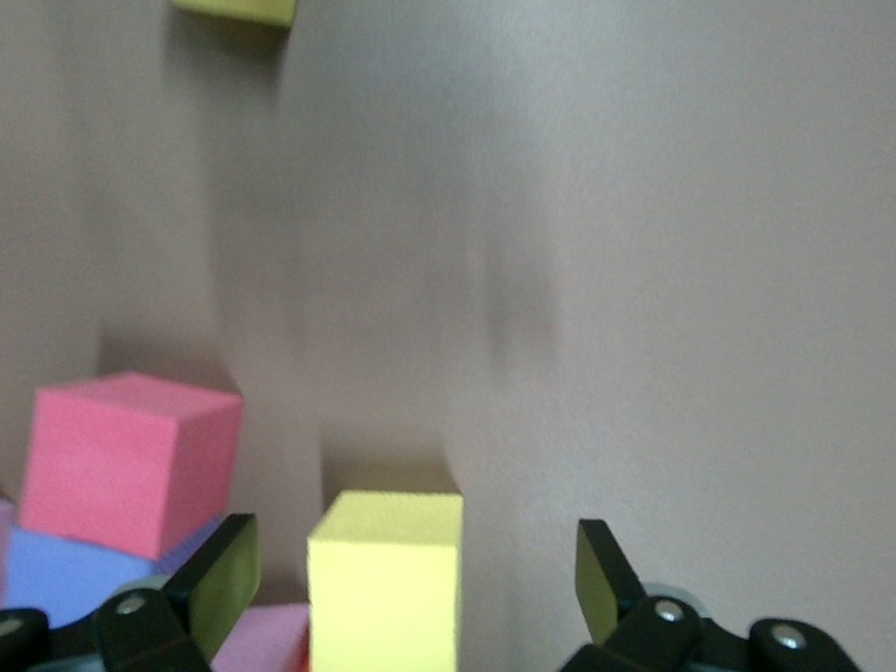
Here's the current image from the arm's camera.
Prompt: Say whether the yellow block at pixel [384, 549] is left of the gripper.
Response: yes

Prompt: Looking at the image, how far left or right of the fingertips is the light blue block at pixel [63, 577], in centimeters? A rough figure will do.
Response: About 14 centimeters to the left.

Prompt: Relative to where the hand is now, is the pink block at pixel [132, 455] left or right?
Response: Hmm, left.

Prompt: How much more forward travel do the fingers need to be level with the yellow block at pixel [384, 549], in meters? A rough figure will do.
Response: Roughly 0.03 meters.

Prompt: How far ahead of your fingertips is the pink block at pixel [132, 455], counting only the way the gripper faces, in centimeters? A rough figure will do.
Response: That'd be 4 centimeters.

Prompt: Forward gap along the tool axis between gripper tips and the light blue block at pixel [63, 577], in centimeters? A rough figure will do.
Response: About 4 centimeters along the axis.

